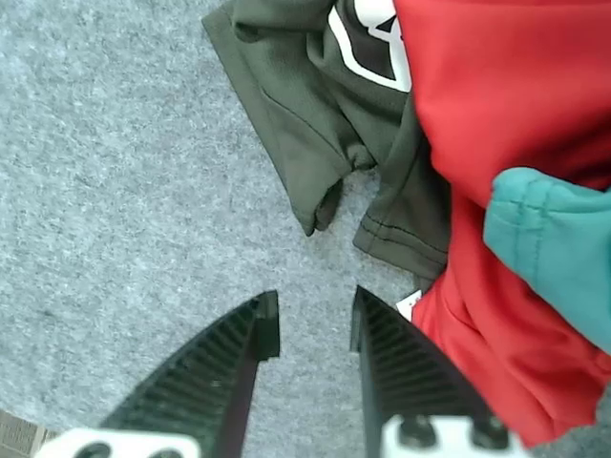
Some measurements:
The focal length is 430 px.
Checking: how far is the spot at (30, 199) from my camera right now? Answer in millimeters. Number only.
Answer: 226
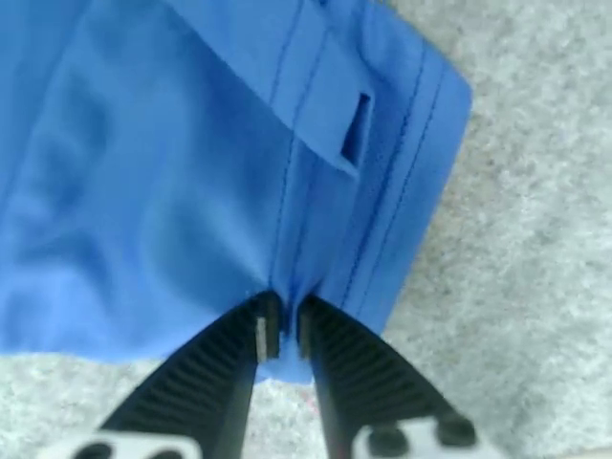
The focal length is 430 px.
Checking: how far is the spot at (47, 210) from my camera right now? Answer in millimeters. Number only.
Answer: 122
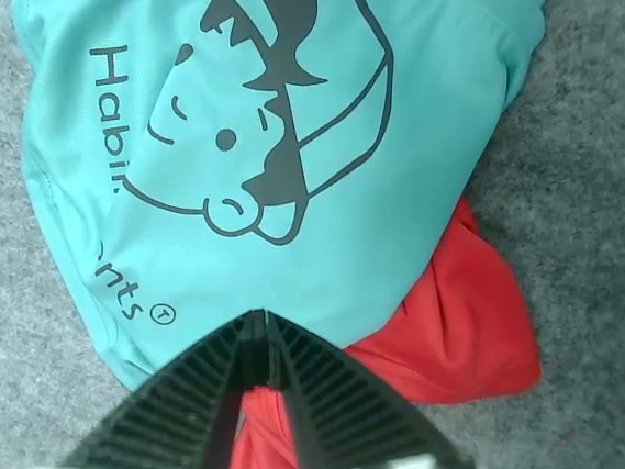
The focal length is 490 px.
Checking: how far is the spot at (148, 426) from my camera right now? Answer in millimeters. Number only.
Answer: 85
